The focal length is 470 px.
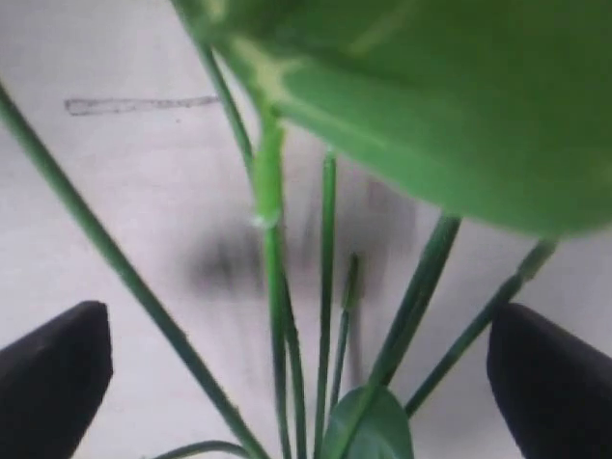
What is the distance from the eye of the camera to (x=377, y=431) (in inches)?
5.12

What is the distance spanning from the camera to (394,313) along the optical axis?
17.1cm

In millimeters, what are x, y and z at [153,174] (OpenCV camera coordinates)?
(-43, -16, 135)

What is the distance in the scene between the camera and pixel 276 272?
0.152m

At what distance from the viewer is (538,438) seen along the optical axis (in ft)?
0.335

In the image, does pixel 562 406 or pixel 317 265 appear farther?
pixel 317 265

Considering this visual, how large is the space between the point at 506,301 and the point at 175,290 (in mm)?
118

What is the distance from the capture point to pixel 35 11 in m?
0.114

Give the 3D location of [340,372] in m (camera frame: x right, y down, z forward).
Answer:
(0.013, 0.052, 0.177)

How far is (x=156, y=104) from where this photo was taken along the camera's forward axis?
0.127 m

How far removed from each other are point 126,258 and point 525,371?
0.361ft

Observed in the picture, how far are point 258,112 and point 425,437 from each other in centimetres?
14.9

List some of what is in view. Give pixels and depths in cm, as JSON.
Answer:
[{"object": "flower stems", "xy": [273, 238], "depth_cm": 15.0}]

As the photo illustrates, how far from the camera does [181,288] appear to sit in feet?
0.495

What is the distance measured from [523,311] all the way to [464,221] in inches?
2.11

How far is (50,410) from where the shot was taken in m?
0.095

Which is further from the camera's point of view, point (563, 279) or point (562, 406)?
point (563, 279)

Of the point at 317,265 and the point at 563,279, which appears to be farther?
the point at 563,279
